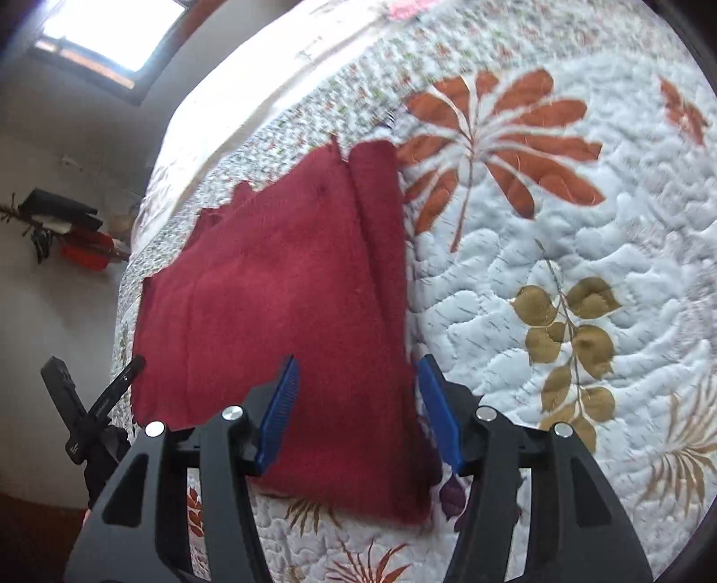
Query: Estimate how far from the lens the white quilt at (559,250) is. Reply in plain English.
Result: The z-distance from the camera to the white quilt at (559,250) is 10.7 centimetres.
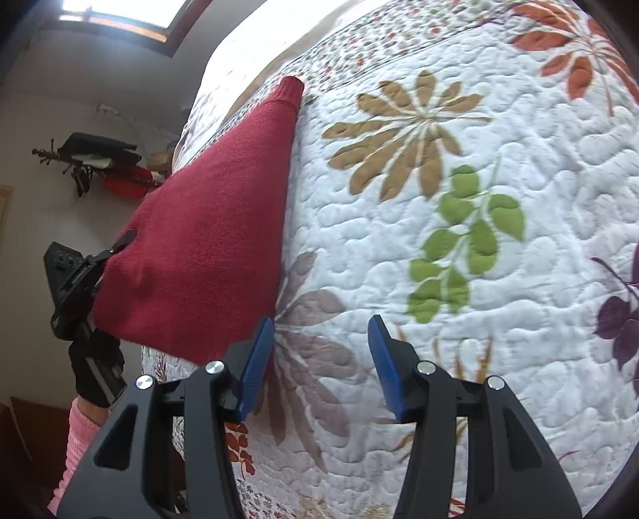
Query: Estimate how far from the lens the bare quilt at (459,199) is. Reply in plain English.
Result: The z-distance from the camera to the bare quilt at (459,199) is 12.6 centimetres.
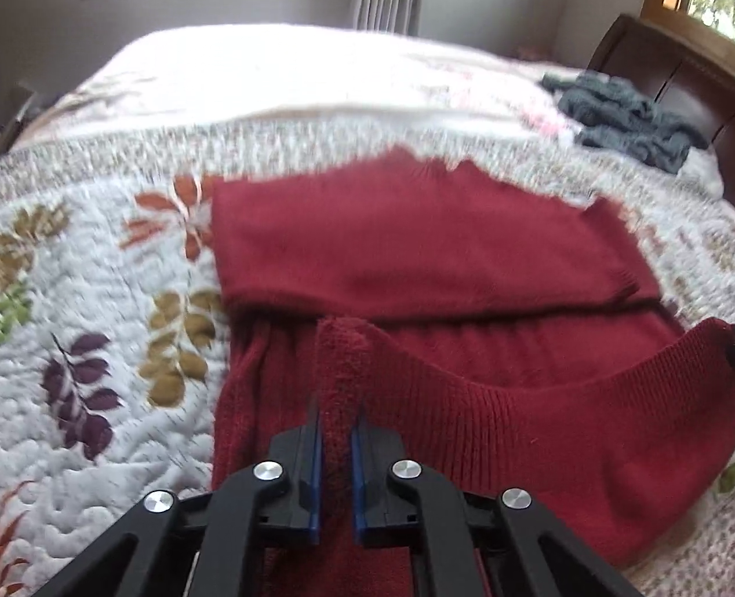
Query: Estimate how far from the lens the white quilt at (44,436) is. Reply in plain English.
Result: The z-distance from the camera to the white quilt at (44,436) is 13.0 centimetres.
